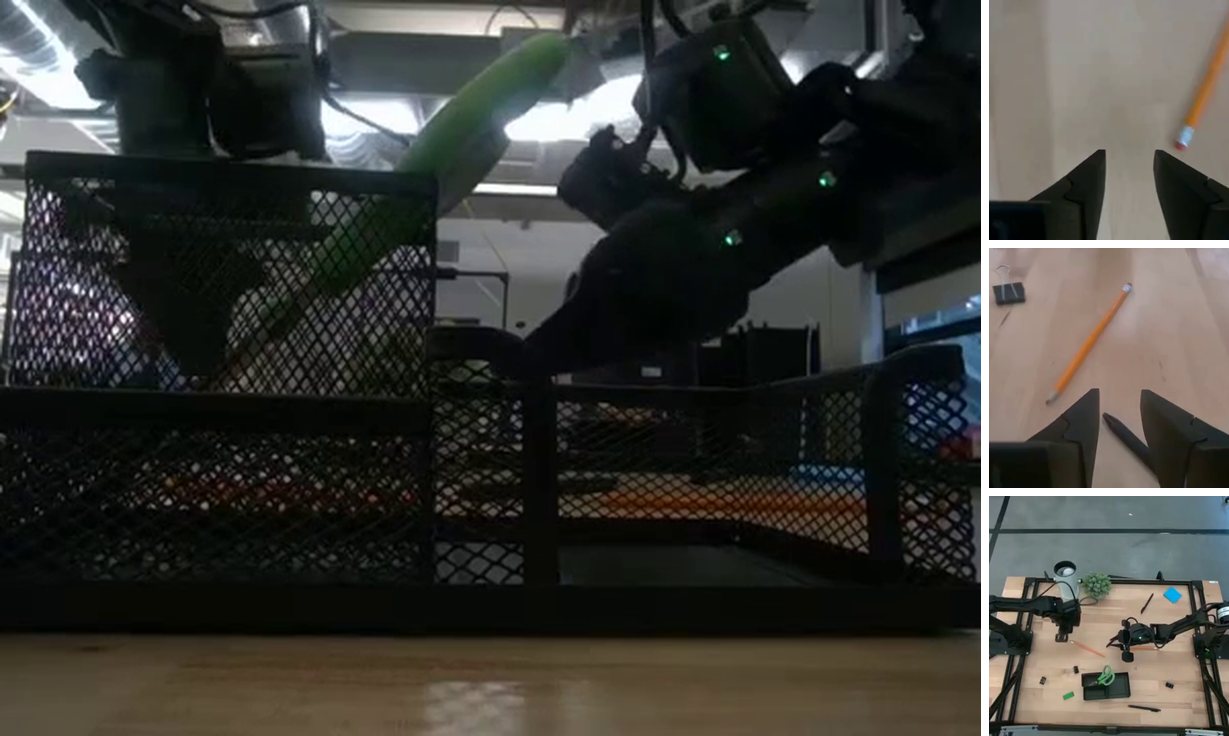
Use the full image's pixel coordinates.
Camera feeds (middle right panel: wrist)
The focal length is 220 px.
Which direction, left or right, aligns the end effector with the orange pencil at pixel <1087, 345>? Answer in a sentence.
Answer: Relative to the gripper, the orange pencil at pixel <1087, 345> is on the left.
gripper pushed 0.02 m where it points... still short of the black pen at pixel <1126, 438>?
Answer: Yes
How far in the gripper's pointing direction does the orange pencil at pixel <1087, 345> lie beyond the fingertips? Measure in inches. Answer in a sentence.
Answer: The forward distance from the fingertips along the tool axis to the orange pencil at pixel <1087, 345> is 4.4 in.
